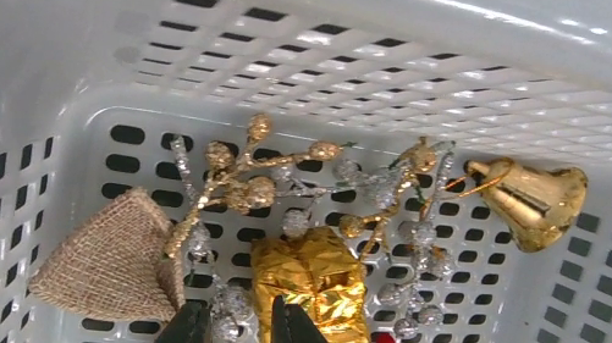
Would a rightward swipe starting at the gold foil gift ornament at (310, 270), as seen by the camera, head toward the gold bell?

yes

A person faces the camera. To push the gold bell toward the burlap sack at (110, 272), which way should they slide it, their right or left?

right

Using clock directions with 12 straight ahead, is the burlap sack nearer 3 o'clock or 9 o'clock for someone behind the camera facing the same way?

9 o'clock

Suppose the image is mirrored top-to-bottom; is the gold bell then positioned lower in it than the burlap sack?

yes

